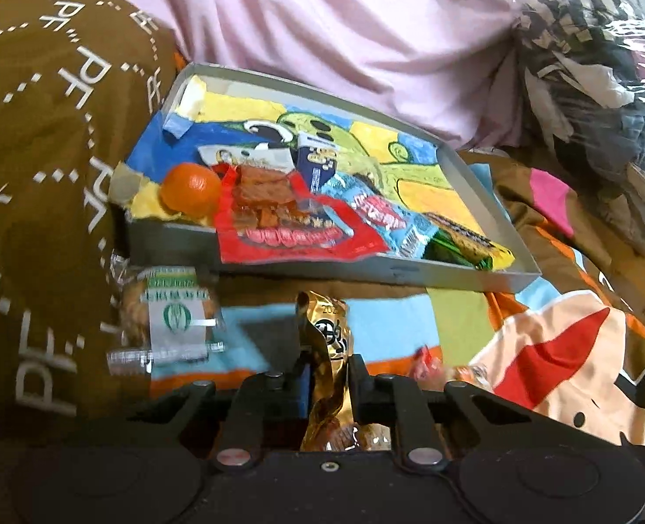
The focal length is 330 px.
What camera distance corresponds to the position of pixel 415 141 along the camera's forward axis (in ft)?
1.37

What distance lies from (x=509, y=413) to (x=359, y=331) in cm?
12.9

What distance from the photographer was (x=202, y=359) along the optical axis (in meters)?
0.14

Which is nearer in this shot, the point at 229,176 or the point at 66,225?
the point at 66,225

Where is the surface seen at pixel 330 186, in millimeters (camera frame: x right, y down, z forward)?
(6, -57, 245)

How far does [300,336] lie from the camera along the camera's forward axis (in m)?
0.14

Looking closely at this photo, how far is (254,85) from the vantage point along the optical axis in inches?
12.85

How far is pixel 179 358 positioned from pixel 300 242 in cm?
7.8

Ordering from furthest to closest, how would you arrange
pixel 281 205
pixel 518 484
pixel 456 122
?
pixel 456 122 > pixel 281 205 > pixel 518 484

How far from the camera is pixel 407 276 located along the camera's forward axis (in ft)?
0.72

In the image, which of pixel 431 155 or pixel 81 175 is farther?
pixel 431 155

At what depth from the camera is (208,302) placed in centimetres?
14.6

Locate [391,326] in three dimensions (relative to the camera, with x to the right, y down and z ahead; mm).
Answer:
(46, 43, 210)

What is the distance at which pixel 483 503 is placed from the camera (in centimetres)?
3.9

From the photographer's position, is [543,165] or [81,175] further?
[543,165]

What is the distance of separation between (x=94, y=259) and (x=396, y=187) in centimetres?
28.2

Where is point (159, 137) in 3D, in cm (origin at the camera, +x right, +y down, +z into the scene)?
(-11.0, -8.5, 19.0)

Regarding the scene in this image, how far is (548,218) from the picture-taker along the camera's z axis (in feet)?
1.24

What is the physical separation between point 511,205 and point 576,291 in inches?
5.54

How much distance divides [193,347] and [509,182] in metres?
0.42

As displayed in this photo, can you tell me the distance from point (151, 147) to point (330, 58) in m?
0.29

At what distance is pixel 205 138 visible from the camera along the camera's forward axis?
25.1cm

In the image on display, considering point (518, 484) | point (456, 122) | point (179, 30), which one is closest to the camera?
point (518, 484)
